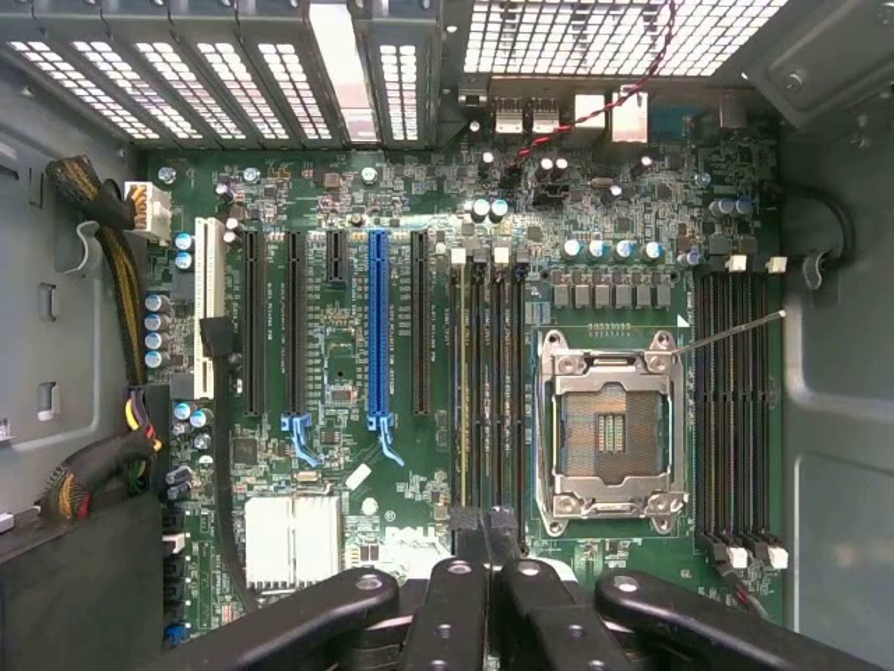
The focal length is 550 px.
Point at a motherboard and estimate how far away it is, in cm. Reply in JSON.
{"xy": [439, 276], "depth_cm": 27.6}
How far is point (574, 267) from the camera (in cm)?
27.9
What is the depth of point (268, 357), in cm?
27.4
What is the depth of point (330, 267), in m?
0.268
